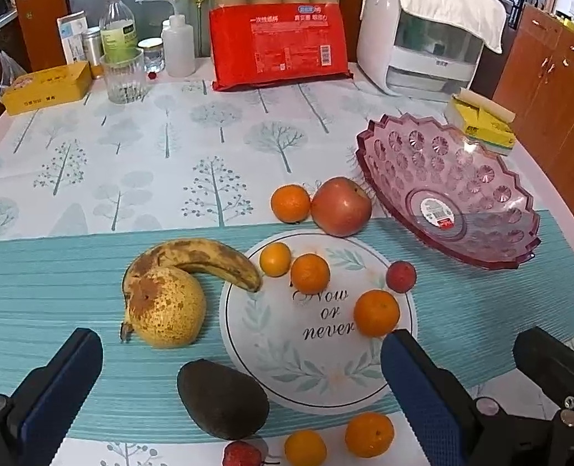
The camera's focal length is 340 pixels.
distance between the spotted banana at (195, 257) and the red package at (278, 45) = 44.3 centimetres
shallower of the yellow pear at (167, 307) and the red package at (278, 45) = the yellow pear
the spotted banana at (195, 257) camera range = 32.1 centimetres
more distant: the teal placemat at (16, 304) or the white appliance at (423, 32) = the white appliance
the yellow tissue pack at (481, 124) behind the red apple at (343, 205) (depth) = 19.6 centimetres
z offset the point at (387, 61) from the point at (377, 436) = 36.4 centimetres
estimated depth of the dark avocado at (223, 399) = 21.6 centimetres
